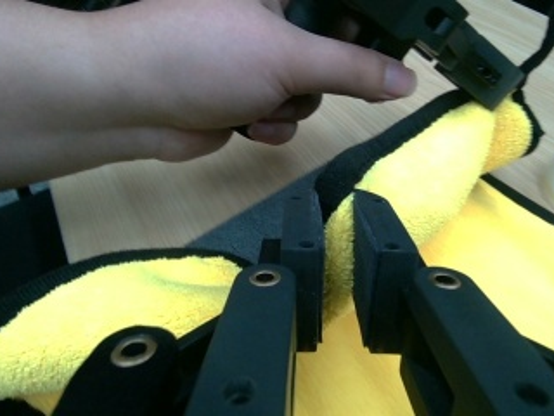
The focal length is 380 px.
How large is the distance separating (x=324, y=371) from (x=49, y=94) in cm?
15.7

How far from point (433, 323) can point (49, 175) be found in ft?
0.567

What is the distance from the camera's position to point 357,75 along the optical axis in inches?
6.30

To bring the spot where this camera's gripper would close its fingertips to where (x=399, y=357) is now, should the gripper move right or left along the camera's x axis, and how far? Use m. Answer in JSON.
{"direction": "right", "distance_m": 0.040}

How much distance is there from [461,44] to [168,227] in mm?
177

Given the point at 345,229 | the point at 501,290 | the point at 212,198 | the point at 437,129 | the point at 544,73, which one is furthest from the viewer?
the point at 544,73

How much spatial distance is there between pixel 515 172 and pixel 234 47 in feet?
0.737

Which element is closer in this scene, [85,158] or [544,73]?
[85,158]

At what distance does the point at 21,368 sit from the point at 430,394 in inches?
4.10

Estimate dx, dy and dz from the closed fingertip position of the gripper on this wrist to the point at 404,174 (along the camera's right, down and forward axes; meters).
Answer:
(0.034, -0.020, 0.036)

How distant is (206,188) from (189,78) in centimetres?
10.5

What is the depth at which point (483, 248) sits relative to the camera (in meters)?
0.214

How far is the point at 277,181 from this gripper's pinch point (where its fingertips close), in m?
0.141

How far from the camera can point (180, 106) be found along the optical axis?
0.500 ft

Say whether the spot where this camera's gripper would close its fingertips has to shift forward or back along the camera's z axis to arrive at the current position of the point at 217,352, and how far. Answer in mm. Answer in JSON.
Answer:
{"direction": "back", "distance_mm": 58}

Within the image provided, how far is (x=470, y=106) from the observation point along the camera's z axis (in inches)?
7.05

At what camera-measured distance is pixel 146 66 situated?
142 millimetres

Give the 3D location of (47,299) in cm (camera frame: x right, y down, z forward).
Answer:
(-5.7, 2.3, 9.8)

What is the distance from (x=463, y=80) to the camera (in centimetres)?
17.3

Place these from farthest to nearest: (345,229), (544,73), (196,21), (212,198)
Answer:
1. (544,73)
2. (212,198)
3. (196,21)
4. (345,229)

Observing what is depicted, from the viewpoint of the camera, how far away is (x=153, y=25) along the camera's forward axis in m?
0.139

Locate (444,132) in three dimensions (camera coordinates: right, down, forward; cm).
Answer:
(7.7, -3.4, 16.7)

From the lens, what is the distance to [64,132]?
0.157 meters

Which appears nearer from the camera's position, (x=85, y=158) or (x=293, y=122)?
(x=85, y=158)

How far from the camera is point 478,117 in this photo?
175mm

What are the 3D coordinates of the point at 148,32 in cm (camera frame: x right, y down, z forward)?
(-4.7, -6.4, 13.9)

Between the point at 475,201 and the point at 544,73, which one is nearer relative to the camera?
the point at 475,201
